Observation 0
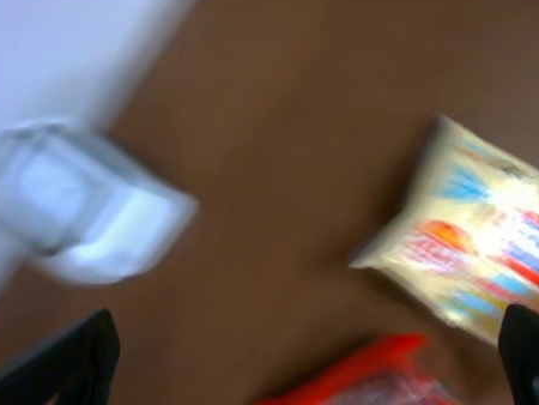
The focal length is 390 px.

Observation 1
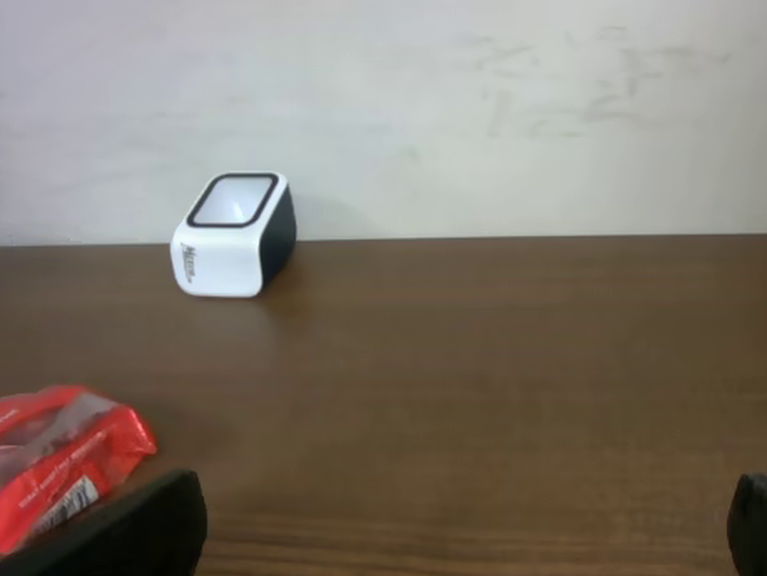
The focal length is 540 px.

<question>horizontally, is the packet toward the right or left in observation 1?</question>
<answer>left</answer>
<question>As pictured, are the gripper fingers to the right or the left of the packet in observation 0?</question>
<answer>left</answer>
